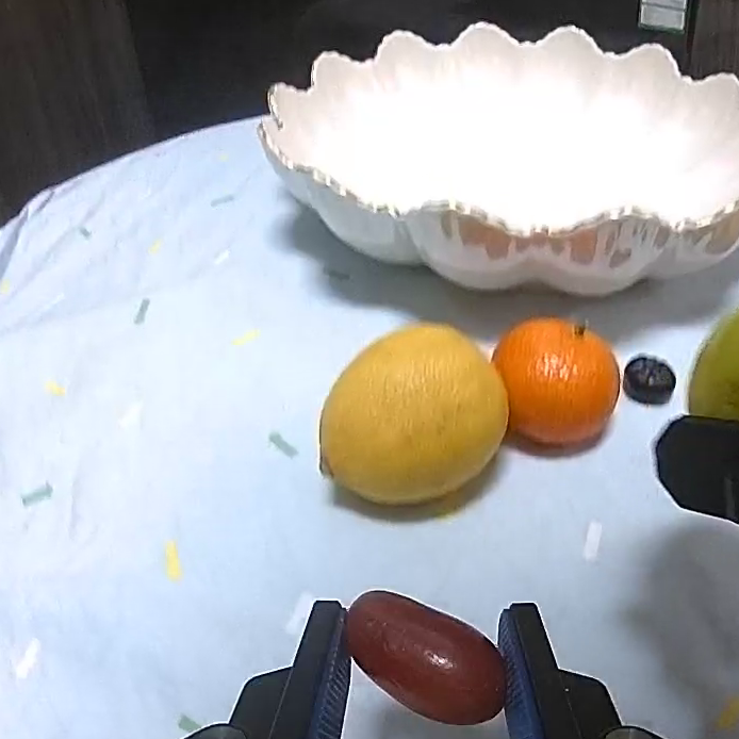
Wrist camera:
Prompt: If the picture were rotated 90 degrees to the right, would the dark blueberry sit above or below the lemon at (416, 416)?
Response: Below

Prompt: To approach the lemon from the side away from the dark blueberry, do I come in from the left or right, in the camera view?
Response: Left

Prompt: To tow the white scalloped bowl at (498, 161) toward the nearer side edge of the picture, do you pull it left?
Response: No

